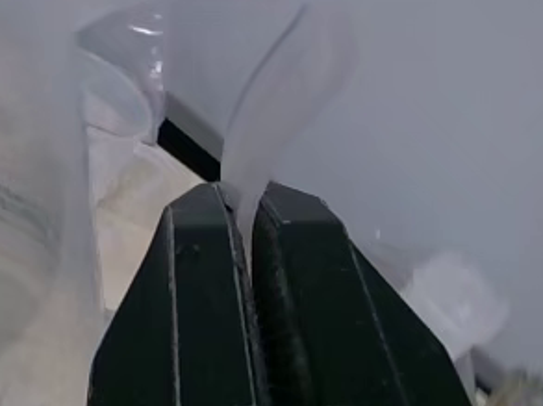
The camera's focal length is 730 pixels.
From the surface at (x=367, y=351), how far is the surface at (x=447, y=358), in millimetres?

I get 8 millimetres.

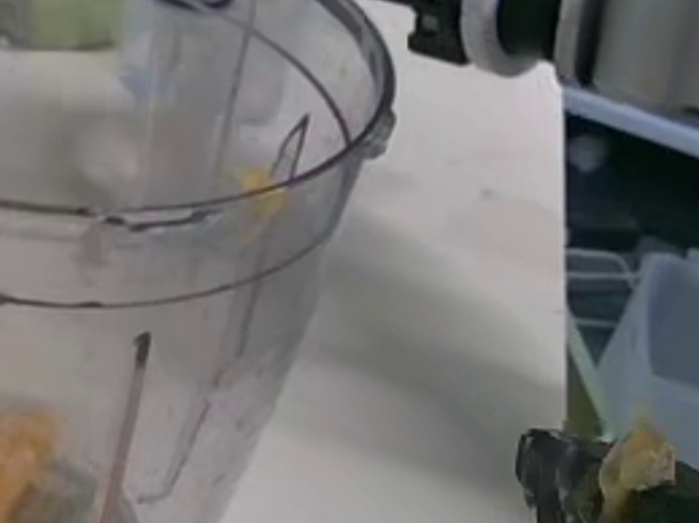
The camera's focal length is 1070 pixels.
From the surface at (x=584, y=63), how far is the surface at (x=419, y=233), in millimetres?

I get 117 millimetres.

